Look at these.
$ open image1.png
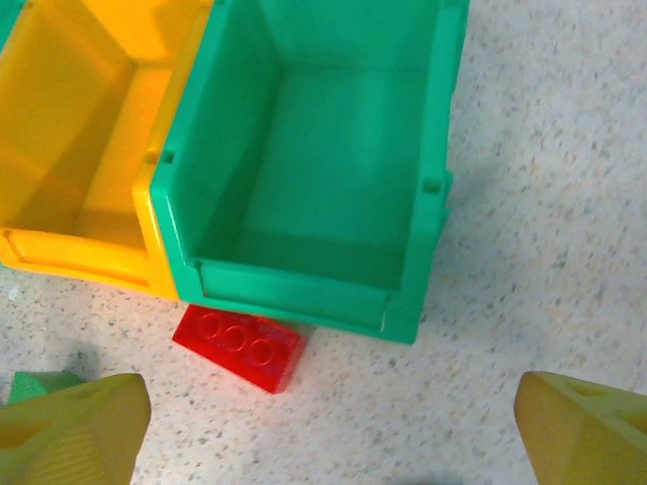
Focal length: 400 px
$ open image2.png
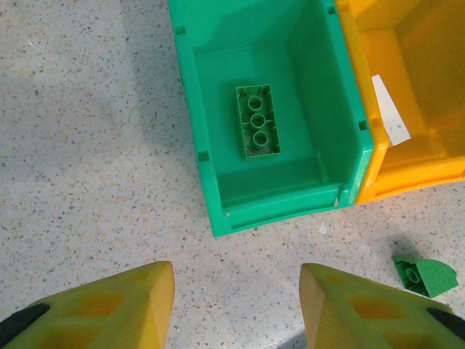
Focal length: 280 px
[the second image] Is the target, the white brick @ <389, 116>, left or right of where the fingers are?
right
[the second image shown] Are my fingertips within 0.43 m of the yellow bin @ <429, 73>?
yes
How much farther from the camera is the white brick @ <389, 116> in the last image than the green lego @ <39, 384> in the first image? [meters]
0.039
